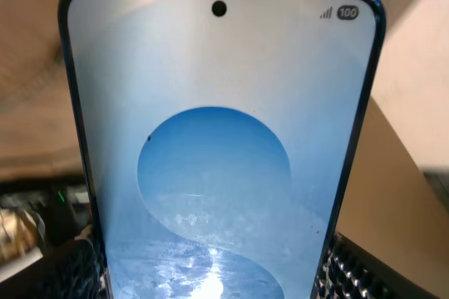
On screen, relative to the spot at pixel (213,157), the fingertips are lower.
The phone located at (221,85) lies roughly 2in from the fingertips.
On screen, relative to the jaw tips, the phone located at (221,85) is higher.
